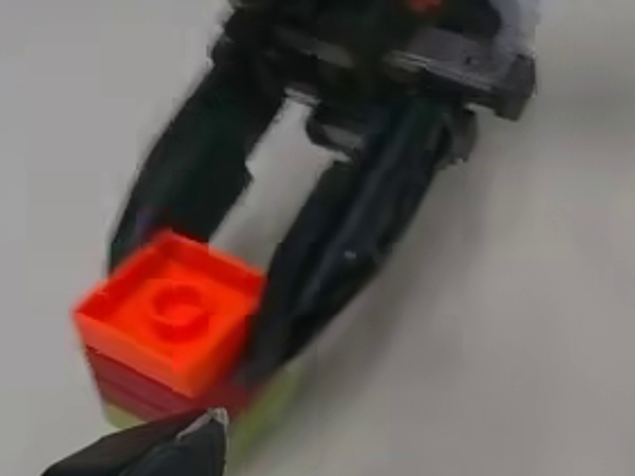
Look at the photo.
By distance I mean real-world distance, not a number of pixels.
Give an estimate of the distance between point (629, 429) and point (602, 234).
81 mm
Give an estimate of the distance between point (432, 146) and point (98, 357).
89 mm
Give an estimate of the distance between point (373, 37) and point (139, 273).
73 mm
